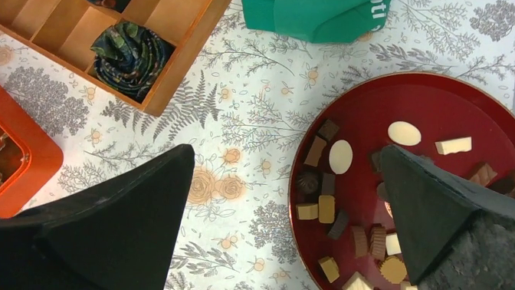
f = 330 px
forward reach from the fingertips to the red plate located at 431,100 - 19.3 centimetres
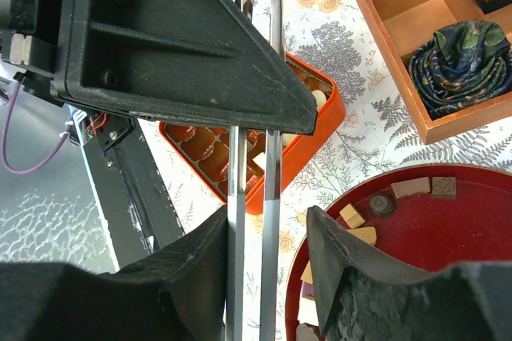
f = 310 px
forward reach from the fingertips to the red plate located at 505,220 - 6.8 centimetres
